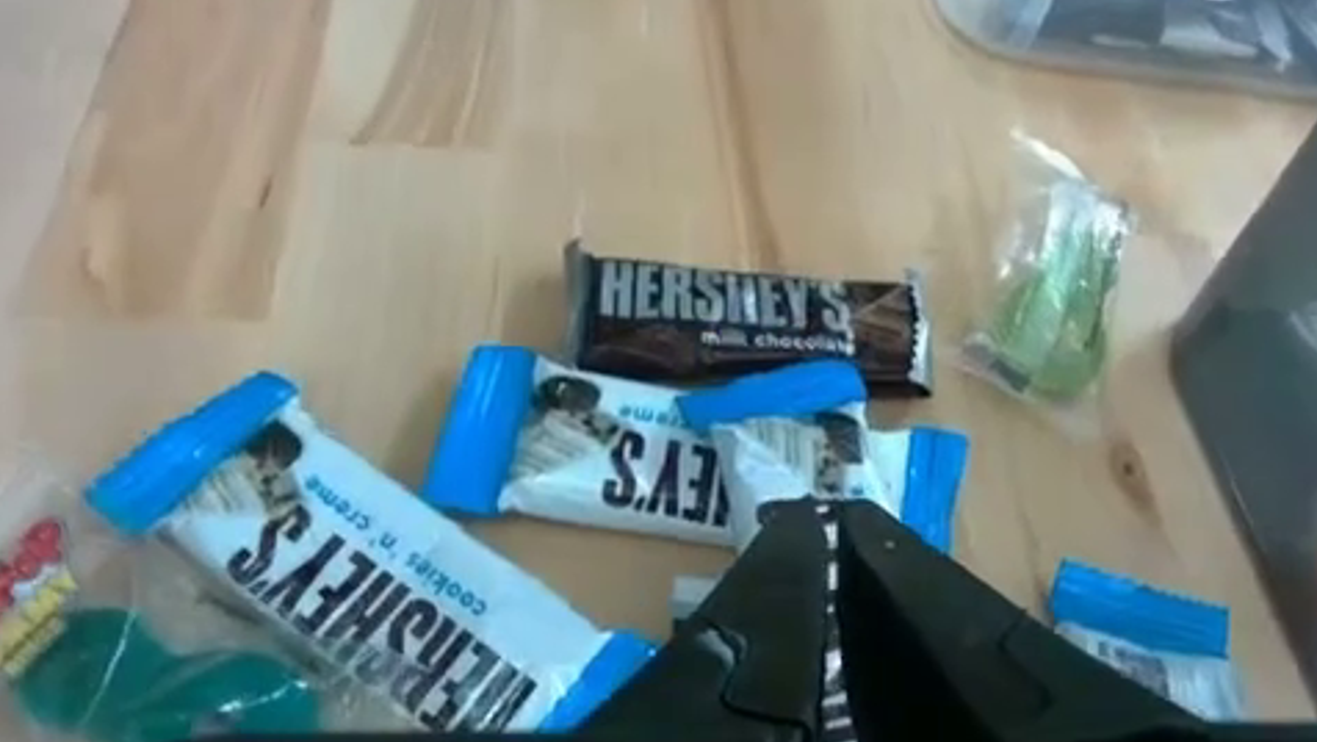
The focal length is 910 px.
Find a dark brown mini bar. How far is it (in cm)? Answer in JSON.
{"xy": [676, 322], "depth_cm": 17.6}
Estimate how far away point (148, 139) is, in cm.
18.7
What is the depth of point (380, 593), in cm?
13.6
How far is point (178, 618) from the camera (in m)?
0.135
